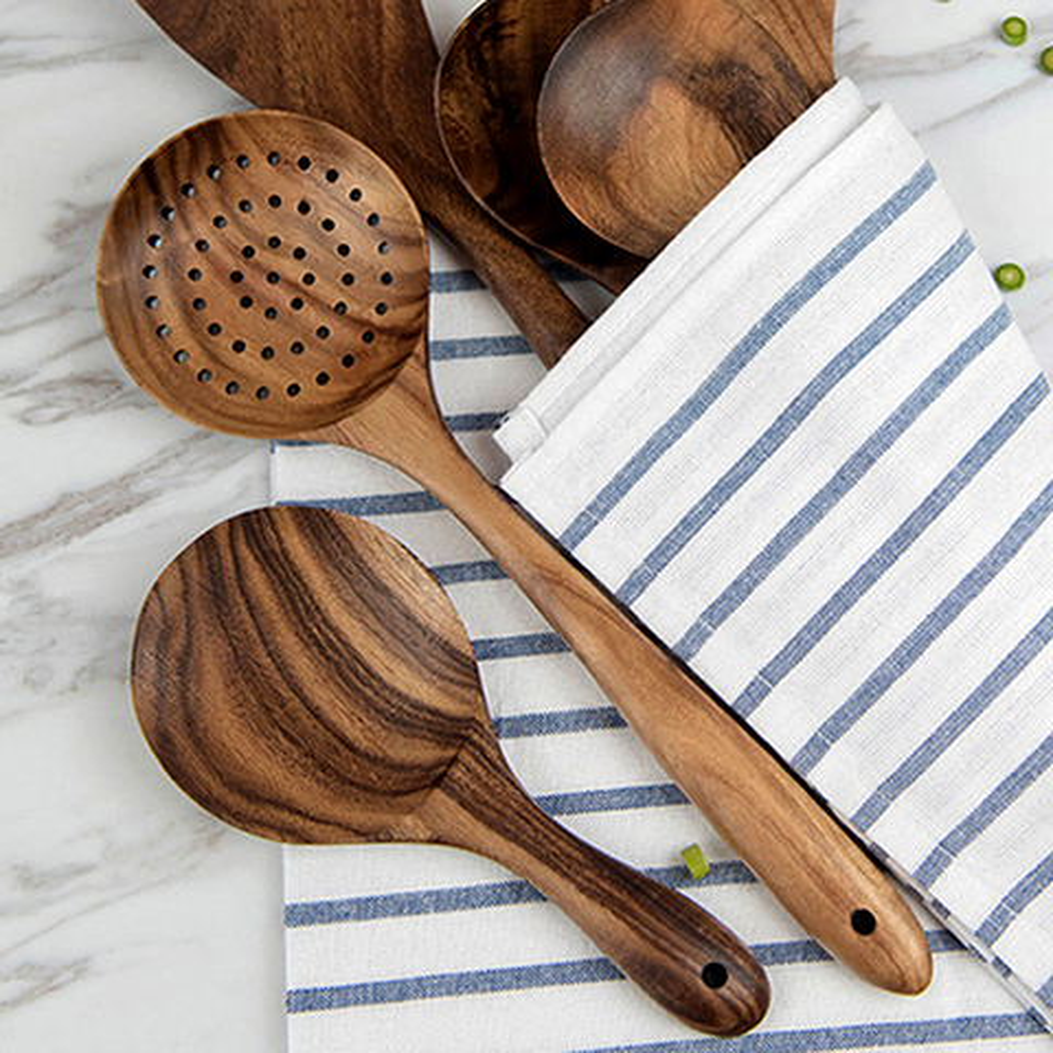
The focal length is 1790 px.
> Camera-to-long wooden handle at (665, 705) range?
Approx. 52.0 centimetres
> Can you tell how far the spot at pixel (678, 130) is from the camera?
Approx. 55.2 centimetres
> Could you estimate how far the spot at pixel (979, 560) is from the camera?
Approx. 52.2 centimetres
